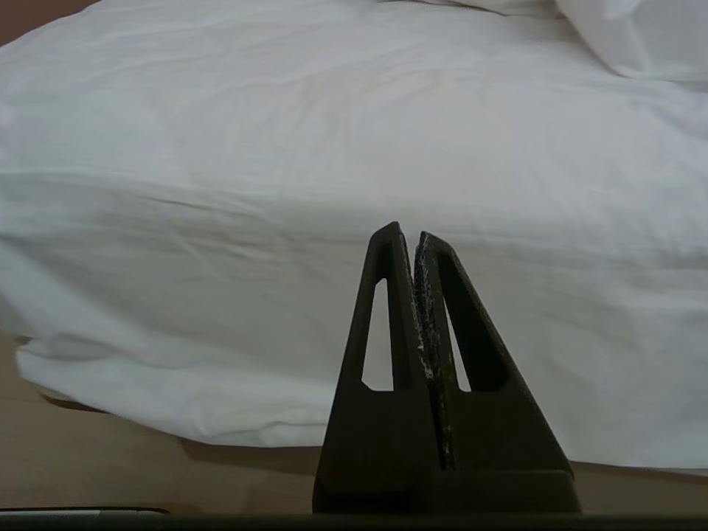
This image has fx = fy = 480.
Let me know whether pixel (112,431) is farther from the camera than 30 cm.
Yes.
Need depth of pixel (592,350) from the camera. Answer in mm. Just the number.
354
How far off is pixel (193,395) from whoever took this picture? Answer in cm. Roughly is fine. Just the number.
48
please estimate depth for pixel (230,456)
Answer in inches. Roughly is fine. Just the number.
30
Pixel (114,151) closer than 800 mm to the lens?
Yes.
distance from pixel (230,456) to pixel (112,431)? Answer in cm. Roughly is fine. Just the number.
21
